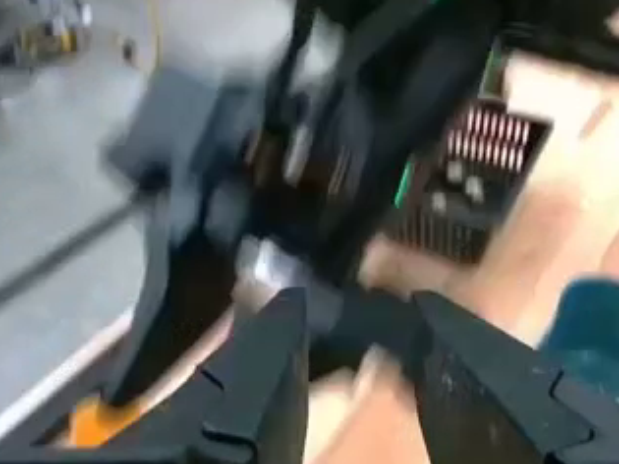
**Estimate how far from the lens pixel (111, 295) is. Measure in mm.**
1613 millimetres from the camera.

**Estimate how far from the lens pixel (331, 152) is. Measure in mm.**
208 millimetres from the camera.

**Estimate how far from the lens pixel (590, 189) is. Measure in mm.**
534 millimetres from the camera.

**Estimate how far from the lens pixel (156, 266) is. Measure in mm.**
242 millimetres from the camera.

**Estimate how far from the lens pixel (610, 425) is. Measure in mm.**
64 millimetres from the camera.

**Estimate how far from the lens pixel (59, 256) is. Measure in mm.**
1740 millimetres from the camera.

